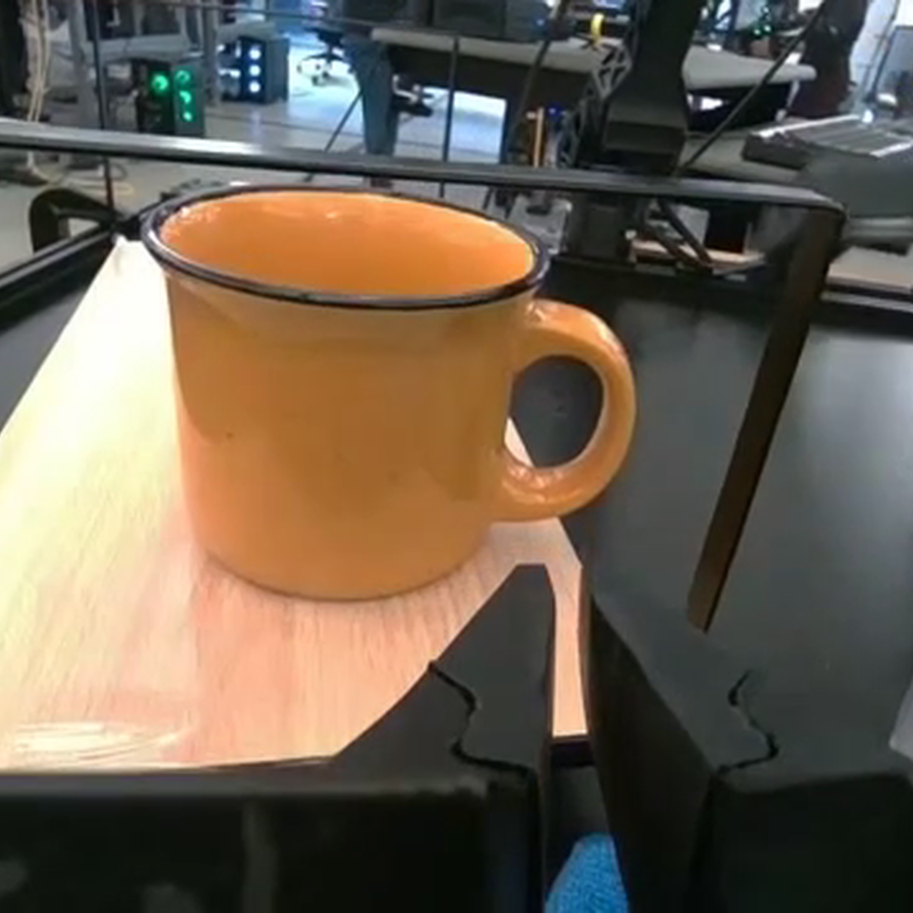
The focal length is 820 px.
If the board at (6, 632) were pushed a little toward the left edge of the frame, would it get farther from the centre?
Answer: yes
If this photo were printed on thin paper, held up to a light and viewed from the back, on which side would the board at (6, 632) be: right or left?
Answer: right
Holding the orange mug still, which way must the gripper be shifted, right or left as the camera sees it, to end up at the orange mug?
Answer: left
